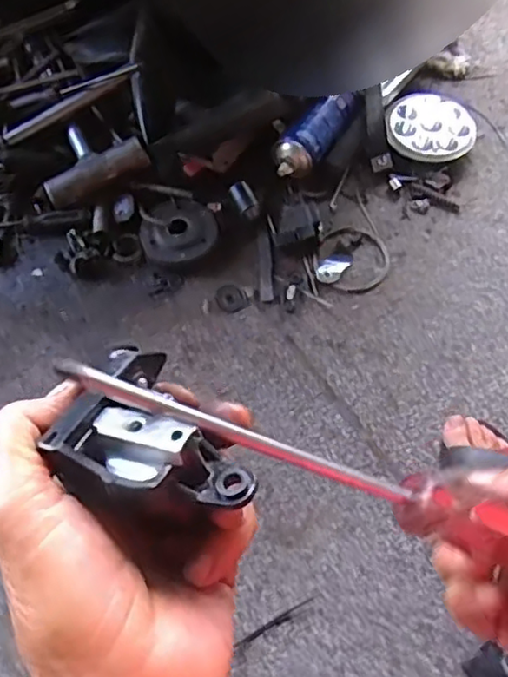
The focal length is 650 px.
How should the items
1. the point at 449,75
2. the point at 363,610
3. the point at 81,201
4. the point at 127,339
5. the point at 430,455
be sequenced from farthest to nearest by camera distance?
the point at 449,75 → the point at 81,201 → the point at 127,339 → the point at 430,455 → the point at 363,610

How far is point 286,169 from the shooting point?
895mm

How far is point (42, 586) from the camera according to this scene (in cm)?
19.0

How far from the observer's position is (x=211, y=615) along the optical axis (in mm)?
220

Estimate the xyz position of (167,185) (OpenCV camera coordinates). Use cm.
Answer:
(-12.7, -22.4, 94.2)

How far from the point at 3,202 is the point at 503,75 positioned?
79.6 cm

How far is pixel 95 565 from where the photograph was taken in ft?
0.654

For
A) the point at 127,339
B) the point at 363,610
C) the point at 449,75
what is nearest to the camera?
the point at 363,610

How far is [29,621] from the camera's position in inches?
7.37

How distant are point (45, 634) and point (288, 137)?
0.795 meters

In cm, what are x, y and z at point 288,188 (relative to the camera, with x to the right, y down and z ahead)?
(4.9, -21.2, 91.1)

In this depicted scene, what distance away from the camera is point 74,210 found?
0.881m

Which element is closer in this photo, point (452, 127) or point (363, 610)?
point (363, 610)

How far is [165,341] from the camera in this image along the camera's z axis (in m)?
0.821

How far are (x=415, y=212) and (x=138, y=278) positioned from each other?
396 mm

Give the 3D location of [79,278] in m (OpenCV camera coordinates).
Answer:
(-0.233, -0.081, 0.865)

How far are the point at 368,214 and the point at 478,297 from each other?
189mm

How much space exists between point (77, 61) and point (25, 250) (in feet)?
0.988

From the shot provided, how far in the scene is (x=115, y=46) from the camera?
92.9 centimetres

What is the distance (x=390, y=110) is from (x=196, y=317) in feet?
1.407

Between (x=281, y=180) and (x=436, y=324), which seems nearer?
(x=436, y=324)

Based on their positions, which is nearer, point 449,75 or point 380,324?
point 380,324

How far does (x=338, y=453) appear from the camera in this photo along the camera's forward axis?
2.463 ft
